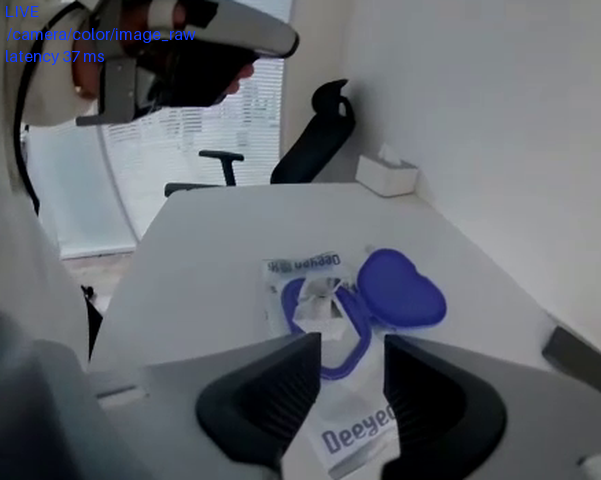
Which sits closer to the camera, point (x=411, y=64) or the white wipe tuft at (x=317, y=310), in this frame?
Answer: The white wipe tuft at (x=317, y=310).
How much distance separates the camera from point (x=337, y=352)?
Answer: Approximately 15.6 cm.
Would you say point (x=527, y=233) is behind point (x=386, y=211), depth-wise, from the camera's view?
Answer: No.
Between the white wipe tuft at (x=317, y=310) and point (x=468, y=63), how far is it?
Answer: Approximately 52.5 cm.
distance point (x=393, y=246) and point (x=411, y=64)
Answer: Approximately 51.9 cm.
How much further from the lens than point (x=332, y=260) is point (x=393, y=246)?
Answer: Approximately 5.8 cm.
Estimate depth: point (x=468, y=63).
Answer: Approximately 24.3 cm.
